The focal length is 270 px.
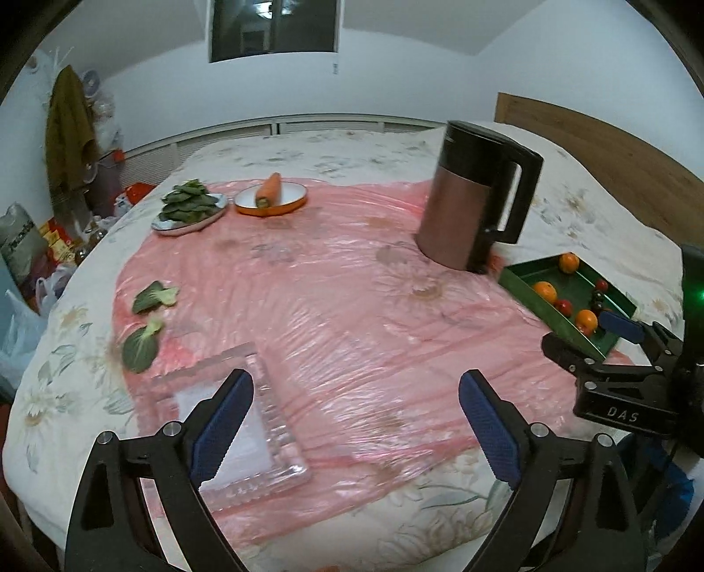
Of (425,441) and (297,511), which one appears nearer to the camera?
(297,511)

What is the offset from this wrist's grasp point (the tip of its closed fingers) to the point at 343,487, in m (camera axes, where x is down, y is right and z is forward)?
(0.113, -0.007, 0.042)

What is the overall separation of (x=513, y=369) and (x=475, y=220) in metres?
0.238

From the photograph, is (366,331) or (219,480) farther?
(366,331)

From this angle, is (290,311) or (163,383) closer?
(163,383)

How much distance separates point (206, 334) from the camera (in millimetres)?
288

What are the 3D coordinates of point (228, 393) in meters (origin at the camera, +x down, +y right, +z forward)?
(0.036, -0.048, 0.090)

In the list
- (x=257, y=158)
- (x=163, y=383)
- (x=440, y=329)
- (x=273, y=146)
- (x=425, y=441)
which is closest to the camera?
(x=425, y=441)

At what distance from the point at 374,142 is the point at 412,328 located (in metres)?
1.149

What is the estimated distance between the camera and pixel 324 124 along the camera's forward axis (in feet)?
5.693

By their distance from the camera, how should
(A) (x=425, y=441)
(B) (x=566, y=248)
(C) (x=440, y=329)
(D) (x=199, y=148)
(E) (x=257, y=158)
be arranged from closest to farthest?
(A) (x=425, y=441), (C) (x=440, y=329), (B) (x=566, y=248), (E) (x=257, y=158), (D) (x=199, y=148)

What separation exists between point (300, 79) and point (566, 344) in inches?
83.27

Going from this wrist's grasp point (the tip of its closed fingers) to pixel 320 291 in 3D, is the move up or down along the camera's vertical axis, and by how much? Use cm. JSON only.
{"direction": "up", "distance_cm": 4.3}

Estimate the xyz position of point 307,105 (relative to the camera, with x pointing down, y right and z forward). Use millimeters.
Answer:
(-1406, -334, 1596)

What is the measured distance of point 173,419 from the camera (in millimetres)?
208

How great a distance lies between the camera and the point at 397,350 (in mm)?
277

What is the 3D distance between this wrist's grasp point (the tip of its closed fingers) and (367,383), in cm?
12.4

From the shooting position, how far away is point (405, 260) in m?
0.416

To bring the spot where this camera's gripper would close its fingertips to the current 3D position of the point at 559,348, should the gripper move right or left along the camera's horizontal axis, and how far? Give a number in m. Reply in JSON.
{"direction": "right", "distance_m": 0.140}

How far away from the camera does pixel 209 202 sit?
48.5 centimetres

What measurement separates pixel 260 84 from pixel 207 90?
40.2cm

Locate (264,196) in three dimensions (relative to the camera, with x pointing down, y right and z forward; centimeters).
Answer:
(-20.3, -18.0, 49.9)

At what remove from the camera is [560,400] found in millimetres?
220

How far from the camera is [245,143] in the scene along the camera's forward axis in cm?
110.1

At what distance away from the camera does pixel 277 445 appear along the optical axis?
201mm

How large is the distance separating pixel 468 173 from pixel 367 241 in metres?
0.202

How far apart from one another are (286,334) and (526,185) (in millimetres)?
359
